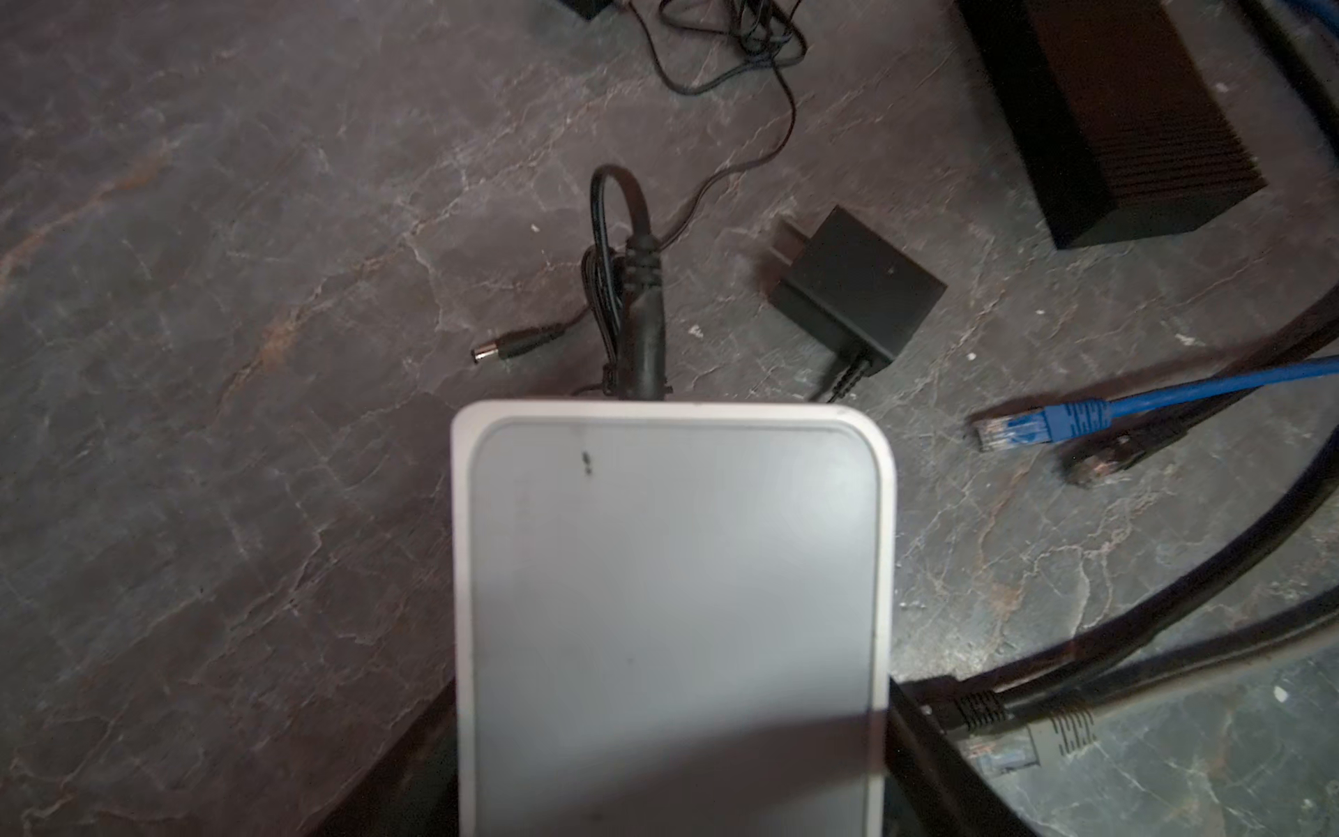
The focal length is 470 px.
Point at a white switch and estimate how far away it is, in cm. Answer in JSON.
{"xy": [667, 579], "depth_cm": 7.4}
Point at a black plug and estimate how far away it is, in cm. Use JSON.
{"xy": [642, 319], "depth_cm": 8.0}
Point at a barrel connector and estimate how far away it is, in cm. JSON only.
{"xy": [518, 344], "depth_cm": 18.1}
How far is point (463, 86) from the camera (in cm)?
21.7
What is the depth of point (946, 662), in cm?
16.4
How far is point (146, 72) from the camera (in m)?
0.213
